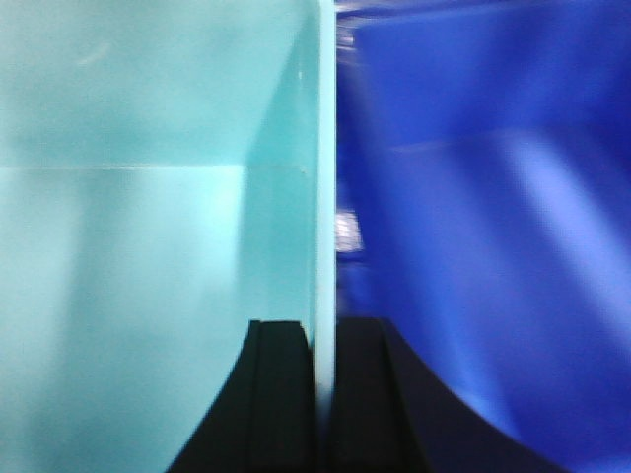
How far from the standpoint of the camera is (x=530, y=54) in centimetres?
49.3

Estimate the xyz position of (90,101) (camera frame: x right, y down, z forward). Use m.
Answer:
(-0.108, -0.058, 0.237)

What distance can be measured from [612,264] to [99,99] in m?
0.465

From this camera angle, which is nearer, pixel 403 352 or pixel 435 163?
pixel 403 352

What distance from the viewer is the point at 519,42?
476 millimetres

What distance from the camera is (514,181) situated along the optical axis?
547 millimetres

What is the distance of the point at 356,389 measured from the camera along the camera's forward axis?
9.0 centimetres

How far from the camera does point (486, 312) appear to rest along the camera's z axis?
453mm

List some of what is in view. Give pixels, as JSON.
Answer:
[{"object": "blue bin", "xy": [129, 197]}]

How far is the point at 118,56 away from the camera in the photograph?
0.774ft

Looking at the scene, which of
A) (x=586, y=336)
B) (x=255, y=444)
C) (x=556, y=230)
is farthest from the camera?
(x=556, y=230)

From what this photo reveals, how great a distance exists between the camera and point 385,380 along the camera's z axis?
9.3cm

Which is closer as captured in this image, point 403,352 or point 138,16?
point 403,352

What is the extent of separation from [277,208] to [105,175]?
8.5 cm

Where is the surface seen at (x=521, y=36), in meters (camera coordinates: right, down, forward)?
(0.195, -0.177, 0.470)

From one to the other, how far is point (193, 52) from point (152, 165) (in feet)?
0.188

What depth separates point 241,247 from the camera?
0.229 metres
